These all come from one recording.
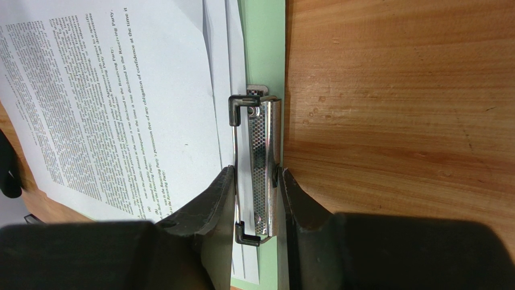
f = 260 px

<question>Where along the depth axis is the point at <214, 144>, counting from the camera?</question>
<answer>16.4 cm</answer>
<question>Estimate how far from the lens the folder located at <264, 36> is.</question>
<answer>12.8 cm</answer>
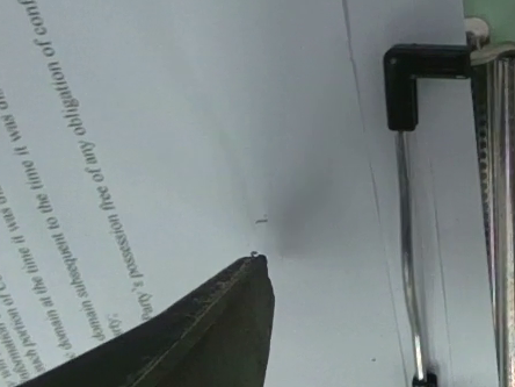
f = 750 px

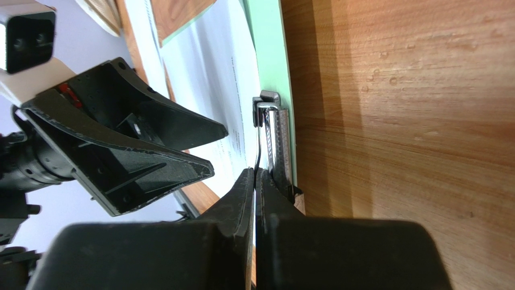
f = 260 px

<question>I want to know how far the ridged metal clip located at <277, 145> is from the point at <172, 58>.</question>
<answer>28.1 cm</answer>
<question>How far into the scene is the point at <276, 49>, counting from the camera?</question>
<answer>12.2 cm</answer>
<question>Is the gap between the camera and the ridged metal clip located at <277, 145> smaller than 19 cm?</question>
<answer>Yes</answer>
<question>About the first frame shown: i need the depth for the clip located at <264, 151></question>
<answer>13.9 cm</answer>
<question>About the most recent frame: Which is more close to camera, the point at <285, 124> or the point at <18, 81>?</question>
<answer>The point at <285, 124></answer>
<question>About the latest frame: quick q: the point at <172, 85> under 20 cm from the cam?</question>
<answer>No</answer>
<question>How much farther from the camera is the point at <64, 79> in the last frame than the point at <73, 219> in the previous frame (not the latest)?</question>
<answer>3.6 cm</answer>
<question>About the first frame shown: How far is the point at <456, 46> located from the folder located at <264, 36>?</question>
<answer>7.9 cm</answer>
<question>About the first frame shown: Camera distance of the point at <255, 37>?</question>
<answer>13.1 cm</answer>
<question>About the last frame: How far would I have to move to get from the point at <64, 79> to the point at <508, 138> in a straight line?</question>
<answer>26.1 cm</answer>
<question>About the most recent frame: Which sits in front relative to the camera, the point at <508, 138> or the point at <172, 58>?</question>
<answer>The point at <508, 138></answer>
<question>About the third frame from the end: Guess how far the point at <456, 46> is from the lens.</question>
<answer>9.1 cm</answer>
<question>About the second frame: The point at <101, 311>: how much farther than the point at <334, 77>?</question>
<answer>3.7 cm</answer>
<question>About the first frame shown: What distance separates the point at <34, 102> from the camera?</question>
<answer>26.0 cm</answer>
